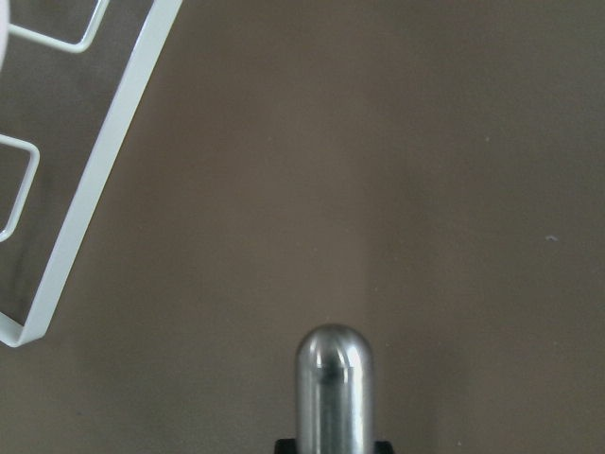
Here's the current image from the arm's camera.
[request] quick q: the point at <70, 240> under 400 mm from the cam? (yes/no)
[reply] Yes
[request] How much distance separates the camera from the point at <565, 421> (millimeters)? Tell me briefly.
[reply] The point at <565, 421> sits about 158 mm away.
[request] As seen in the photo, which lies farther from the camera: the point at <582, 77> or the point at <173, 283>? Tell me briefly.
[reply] The point at <173, 283> is deeper.
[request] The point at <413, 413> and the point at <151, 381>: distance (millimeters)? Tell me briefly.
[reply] Just about 112 mm.
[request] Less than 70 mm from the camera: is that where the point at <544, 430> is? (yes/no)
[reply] No
